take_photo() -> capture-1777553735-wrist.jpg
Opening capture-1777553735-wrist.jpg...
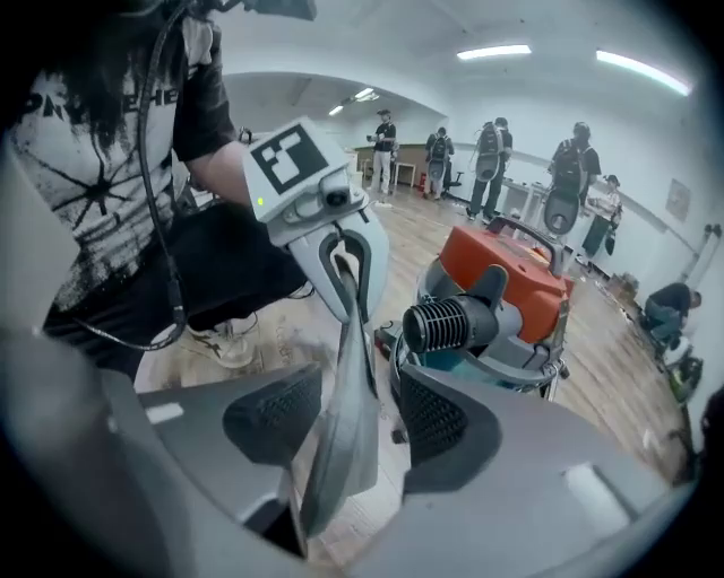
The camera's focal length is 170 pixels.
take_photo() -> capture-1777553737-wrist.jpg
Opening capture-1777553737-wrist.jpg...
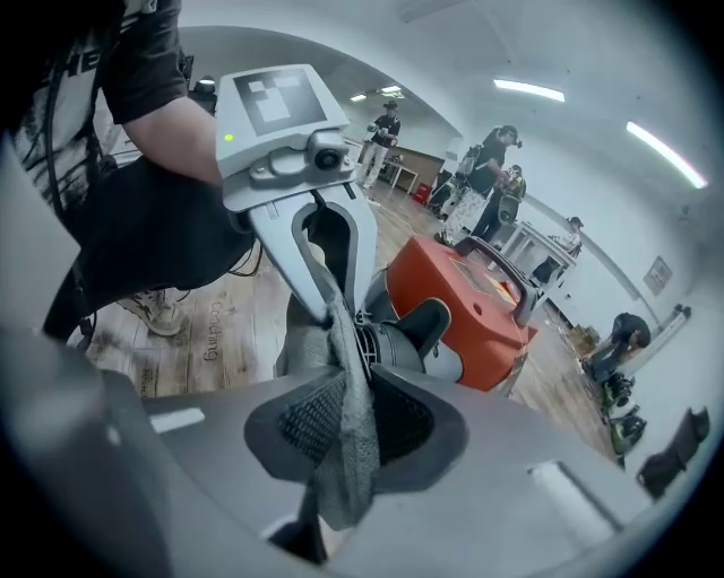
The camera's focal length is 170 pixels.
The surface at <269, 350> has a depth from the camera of 1.4 feet.
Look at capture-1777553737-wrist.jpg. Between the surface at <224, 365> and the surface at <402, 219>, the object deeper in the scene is the surface at <402, 219>.
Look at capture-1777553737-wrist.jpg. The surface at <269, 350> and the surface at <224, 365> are 0.4 feet apart.
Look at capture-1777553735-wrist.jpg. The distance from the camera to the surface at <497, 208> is 9.8 feet.
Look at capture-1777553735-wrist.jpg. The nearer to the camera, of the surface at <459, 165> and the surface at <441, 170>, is the surface at <441, 170>.
